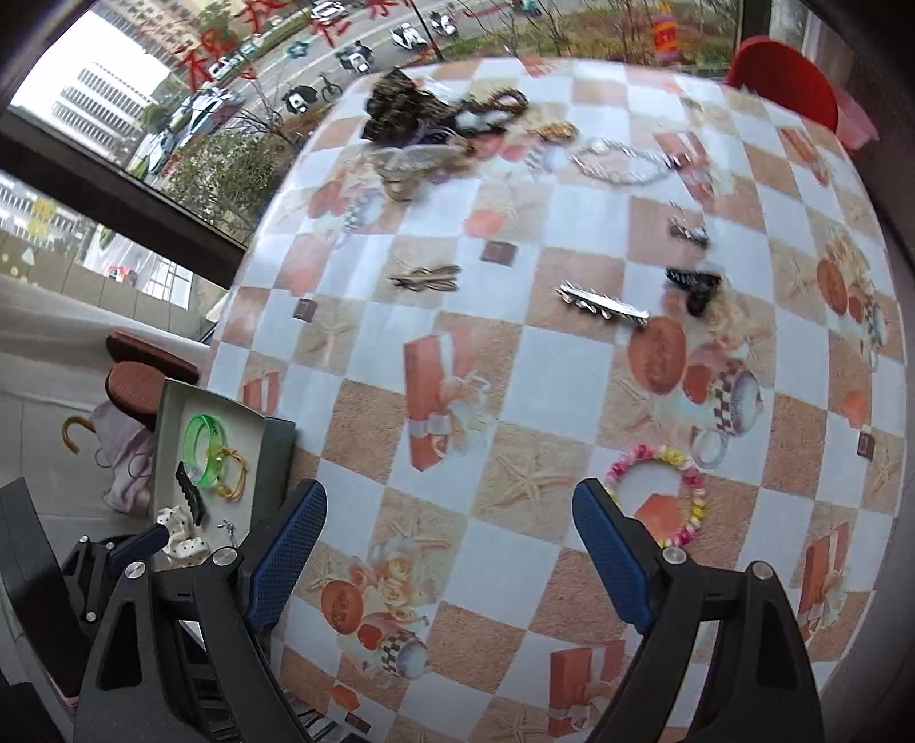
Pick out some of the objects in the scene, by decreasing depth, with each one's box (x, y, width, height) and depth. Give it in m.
black hair clip: [175, 461, 31, 65], 0.303 m
green plastic bracelet: [183, 414, 42, 72], 0.278 m
gold hair clip: [388, 264, 73, 27], 0.260 m
gold hair clip: [527, 121, 52, 21], 0.251 m
grey box: [151, 379, 145, 172], 0.242 m
silver chain bracelet: [569, 139, 121, 46], 0.216 m
silver hair clip: [556, 281, 94, 46], 0.208 m
silver hair clip: [669, 201, 41, 47], 0.204 m
black hair clip: [666, 267, 56, 50], 0.180 m
pink yellow beaded bracelet: [604, 444, 102, 103], 0.174 m

